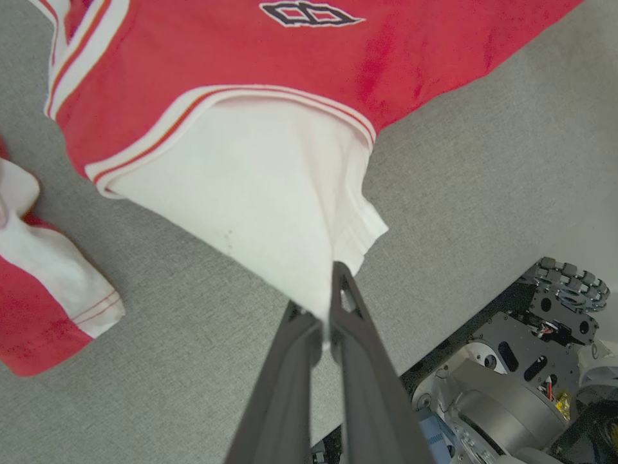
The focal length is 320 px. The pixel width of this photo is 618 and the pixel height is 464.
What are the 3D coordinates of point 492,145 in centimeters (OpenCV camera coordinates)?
(15.3, -7.1, 25.4)

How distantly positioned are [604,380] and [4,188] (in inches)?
19.24

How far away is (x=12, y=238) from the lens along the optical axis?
0.15 m

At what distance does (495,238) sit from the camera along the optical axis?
270 mm

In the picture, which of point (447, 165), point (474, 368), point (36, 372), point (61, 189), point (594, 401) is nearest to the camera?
point (36, 372)

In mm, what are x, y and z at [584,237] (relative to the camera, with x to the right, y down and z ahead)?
(654, 14, 712)

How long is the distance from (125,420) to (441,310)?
9.46 inches

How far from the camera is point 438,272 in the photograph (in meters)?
0.26

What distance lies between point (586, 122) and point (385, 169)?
0.691 feet

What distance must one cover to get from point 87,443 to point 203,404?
0.07 metres

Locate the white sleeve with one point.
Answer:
(254, 213)

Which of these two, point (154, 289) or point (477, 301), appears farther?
point (477, 301)

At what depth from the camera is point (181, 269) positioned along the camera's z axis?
0.662ft

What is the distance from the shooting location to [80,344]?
0.16 m

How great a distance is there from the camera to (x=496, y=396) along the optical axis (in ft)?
1.30

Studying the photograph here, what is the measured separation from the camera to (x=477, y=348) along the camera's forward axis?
502 mm

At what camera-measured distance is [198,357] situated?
0.675ft

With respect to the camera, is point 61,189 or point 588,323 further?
point 588,323
